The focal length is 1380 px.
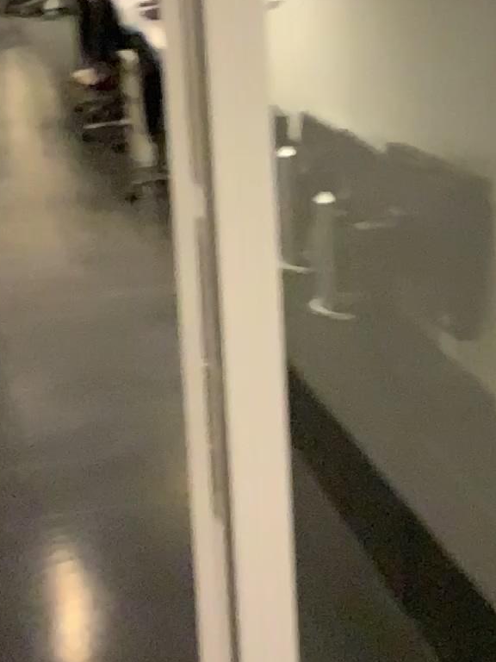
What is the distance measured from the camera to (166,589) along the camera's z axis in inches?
125

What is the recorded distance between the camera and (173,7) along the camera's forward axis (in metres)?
1.31

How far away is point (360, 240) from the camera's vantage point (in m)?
2.97

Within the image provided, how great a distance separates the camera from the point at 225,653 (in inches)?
60.1

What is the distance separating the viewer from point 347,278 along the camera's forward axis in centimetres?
300

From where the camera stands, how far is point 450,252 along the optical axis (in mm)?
2757

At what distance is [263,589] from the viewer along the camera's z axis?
146 cm

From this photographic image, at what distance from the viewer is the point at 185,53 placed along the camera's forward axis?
1308 millimetres
